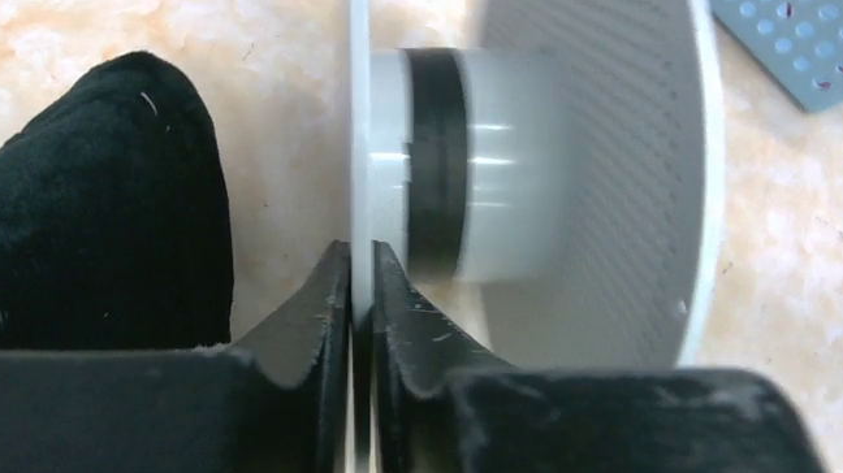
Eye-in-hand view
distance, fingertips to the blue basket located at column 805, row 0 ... 31.6cm
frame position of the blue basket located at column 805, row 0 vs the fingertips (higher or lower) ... higher
